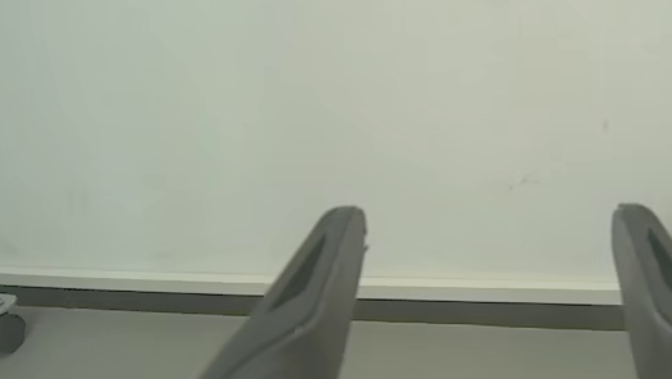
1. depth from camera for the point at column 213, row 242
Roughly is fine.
0.88 metres.
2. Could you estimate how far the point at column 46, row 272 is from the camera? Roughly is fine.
1.02 metres.
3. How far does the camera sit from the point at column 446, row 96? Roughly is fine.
0.65 metres.
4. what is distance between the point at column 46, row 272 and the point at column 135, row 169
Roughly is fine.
0.27 metres.
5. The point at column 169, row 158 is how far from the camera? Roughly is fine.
0.84 metres.
